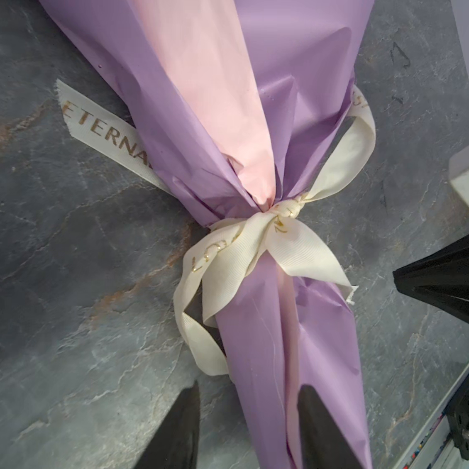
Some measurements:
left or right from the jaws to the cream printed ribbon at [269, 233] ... right
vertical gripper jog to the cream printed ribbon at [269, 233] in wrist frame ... up 24 mm
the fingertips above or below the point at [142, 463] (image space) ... above
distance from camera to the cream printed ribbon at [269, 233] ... 156 mm
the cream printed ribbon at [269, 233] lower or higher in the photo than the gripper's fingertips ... higher
